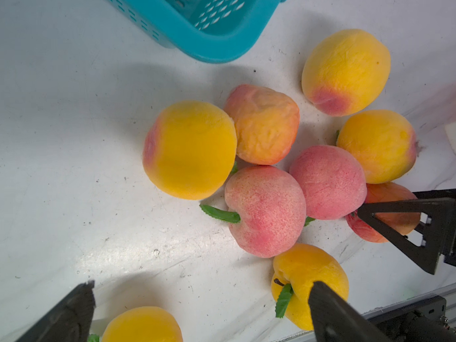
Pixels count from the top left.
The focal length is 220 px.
fingertip plane to the pink peach seen at x=328, y=172:
13.1 centimetres
the pink peach seen at x=328, y=172 left-right relation to gripper:
right
hand lateral shift for the teal basket seen at x=192, y=2:
left 0.3 centimetres
axial distance tip to the teal basket seen at x=192, y=2:
19.2 centimetres
